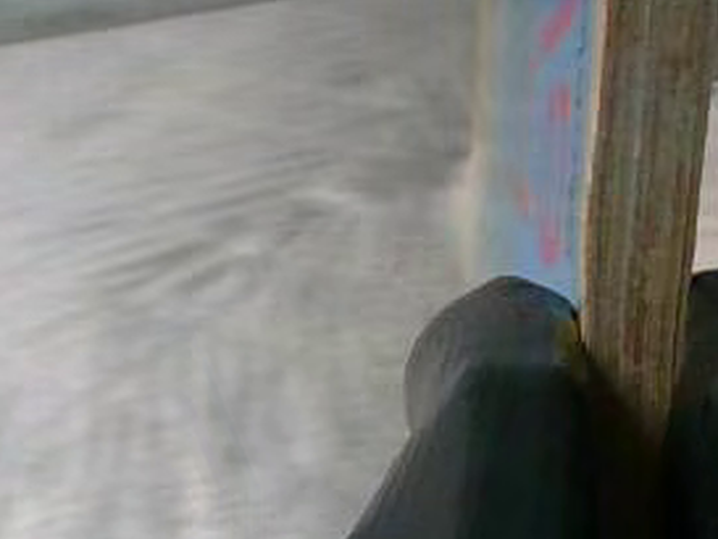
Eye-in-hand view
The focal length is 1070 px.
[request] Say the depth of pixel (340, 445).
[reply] around 26.6 in
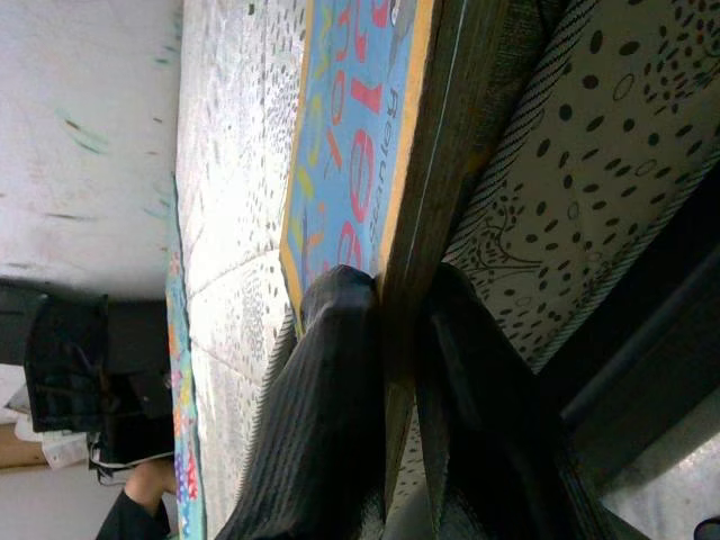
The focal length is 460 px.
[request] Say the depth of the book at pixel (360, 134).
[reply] around 5.2 in
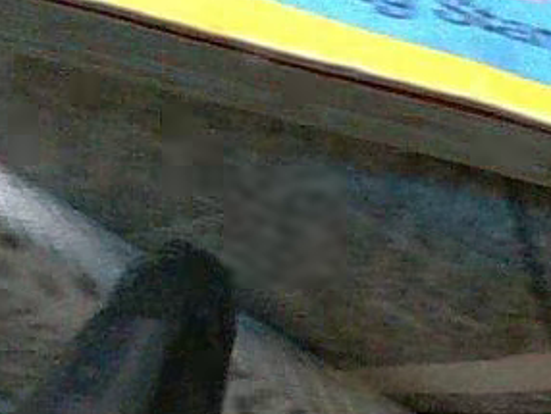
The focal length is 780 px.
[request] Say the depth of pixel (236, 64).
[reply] around 4.0 in
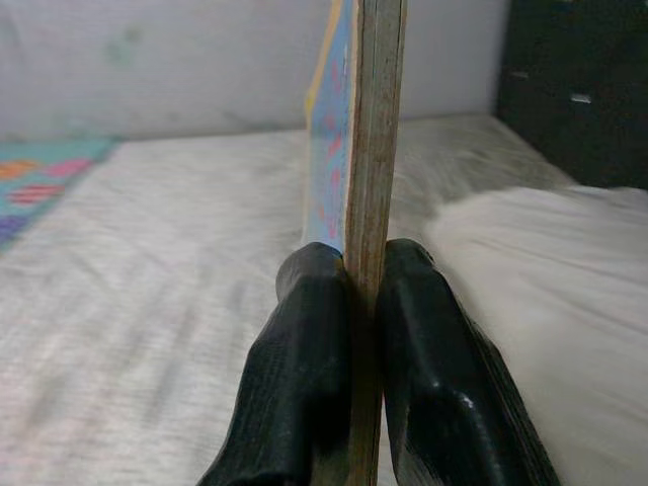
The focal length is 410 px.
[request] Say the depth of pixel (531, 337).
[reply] around 17.0 in
